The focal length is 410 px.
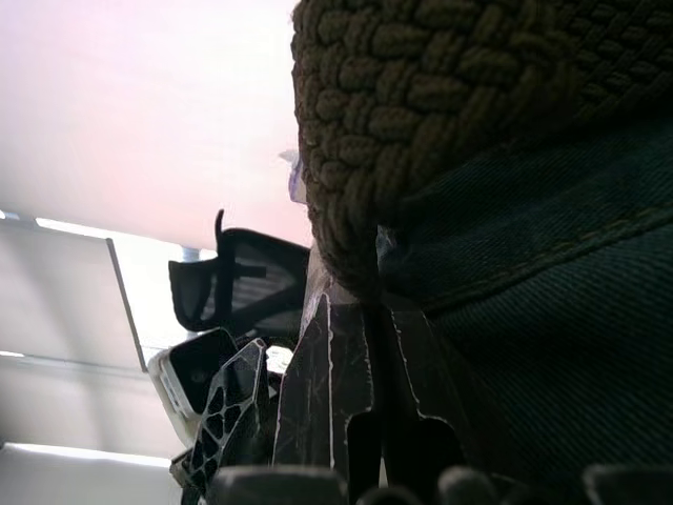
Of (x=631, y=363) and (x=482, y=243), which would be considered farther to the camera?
(x=482, y=243)

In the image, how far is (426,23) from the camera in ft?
0.200

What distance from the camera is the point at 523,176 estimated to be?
0.337 ft

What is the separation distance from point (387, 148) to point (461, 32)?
2.0 centimetres

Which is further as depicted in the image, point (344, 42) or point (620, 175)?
point (620, 175)

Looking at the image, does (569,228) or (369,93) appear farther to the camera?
(569,228)

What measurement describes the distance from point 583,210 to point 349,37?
0.199ft

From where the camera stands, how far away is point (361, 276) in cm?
7.6

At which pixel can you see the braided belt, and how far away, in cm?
(451, 94), 6.0 cm

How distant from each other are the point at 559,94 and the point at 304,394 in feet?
0.200

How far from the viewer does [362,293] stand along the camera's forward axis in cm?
7.9

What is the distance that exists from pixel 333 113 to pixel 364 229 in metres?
0.020

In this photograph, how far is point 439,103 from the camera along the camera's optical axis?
0.199 ft

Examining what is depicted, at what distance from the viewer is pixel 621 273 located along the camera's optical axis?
7.6 cm

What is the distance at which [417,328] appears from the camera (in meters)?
0.072

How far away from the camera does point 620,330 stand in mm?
74

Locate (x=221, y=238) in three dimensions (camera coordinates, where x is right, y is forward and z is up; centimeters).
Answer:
(-28.3, 103.8, 4.2)

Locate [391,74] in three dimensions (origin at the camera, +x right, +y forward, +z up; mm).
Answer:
(9, 63, 28)
